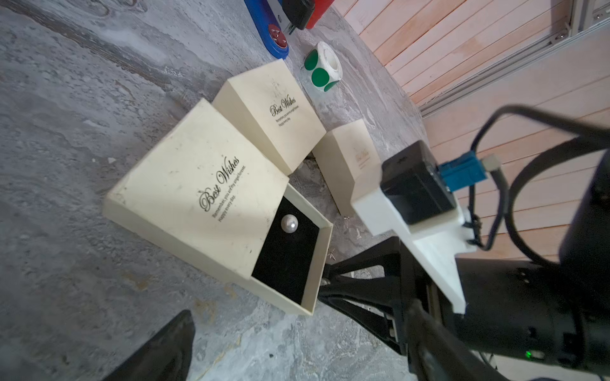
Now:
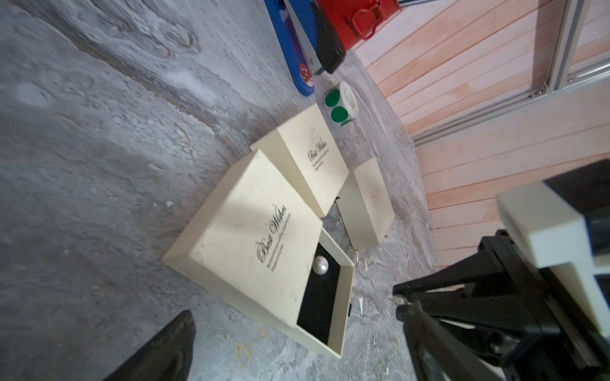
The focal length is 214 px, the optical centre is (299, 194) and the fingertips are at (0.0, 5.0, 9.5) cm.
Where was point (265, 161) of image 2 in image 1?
[211, 111]
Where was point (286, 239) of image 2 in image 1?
[239, 191]
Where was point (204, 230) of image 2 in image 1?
[128, 173]
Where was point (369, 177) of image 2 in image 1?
[354, 139]
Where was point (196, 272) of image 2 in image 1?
[126, 219]
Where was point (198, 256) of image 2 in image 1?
[119, 197]
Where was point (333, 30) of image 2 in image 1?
out of view
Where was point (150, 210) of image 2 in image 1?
[88, 165]
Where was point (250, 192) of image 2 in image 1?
[191, 140]
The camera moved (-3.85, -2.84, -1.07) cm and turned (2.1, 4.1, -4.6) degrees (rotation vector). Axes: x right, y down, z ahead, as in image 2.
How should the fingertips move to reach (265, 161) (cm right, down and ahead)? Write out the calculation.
Match in image 1: (211, 111)
Lens distortion: small
With the camera's turn undone = (211, 111) rotated by (-2.1, -4.1, 4.6) degrees = (201, 110)
Parallax in x = 201 - 265 = -64 px
Pixels from centre = 201 - 299 = -98 px
Depth = (focal length · move right - pixels from centre · move ahead) / parallax = (214 · (-3.85) - (-98) · (-1.07)) / (-64) = (-823.9 - 104.86) / (-64) = -928.76 / (-64) = 14.5 cm
Right of the camera = (x - centre x) · depth / focal length = (265 - 299) · 14.5 / 214 = -2.3 cm
Down from the camera = (y - centre y) · depth / focal length = (161 - 194) · 14.5 / 214 = -2.2 cm
Offset = (right, down, depth) - fingertips = (-2.3, -2.2, 14.5) - (0.0, 5.0, 9.5) = (-2.3, -7.2, 5.0) cm
Would the fingertips close on that exact spot? no
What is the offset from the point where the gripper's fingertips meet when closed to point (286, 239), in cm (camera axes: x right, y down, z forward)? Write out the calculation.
Match in image 1: (239, 191)
Lens distortion: small
With the camera's turn undone = (239, 191) rotated by (-2.1, -4.1, 4.6) degrees = (222, 193)
Parallax in x = 222 - 286 = -64 px
Pixels from centre = 222 - 299 = -77 px
Depth = (focal length · move right - pixels from centre · move ahead) / parallax = (214 · (-3.85) - (-77) · (-1.07)) / (-64) = (-823.9 - 82.39) / (-64) = -906.29 / (-64) = 14.2 cm
Right of the camera ≈ -0.9 cm
Down from the camera ≈ 2.8 cm
Offset = (right, down, depth) - fingertips = (-0.9, 2.8, 14.2) - (0.0, 5.0, 9.5) = (-0.9, -2.2, 4.7) cm
Would the fingertips close on that exact spot? no
